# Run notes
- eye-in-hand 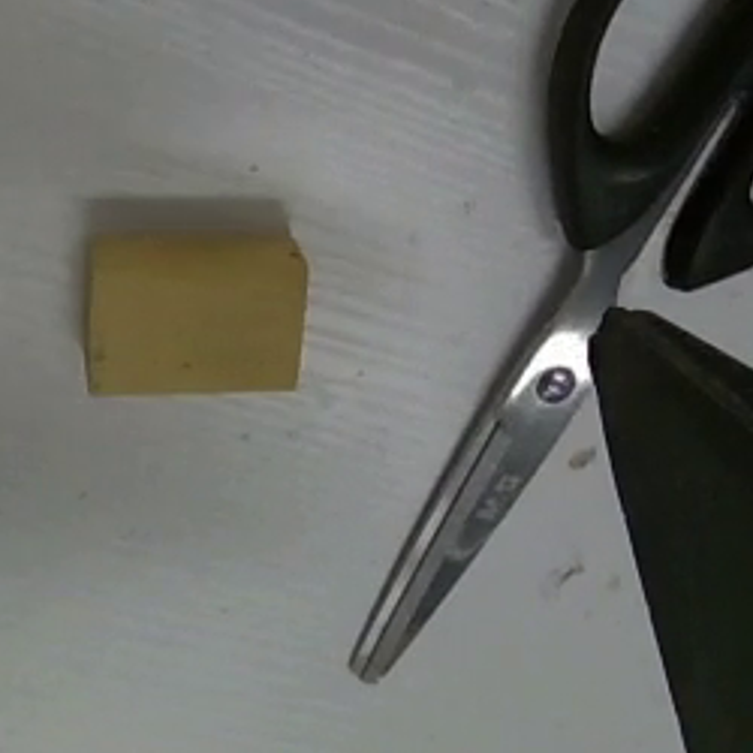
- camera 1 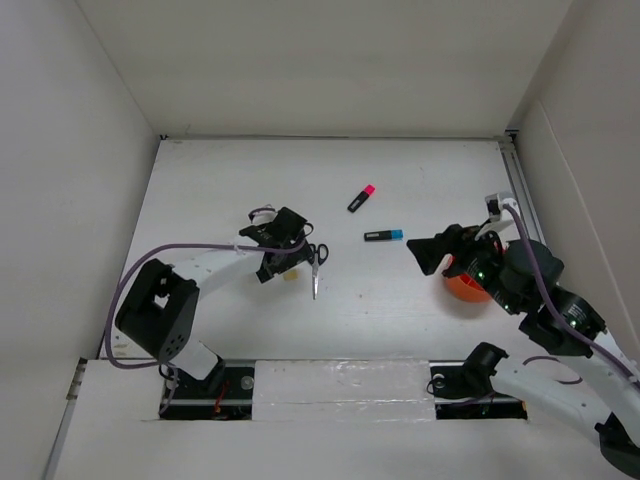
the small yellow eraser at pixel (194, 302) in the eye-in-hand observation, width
3.2 cm
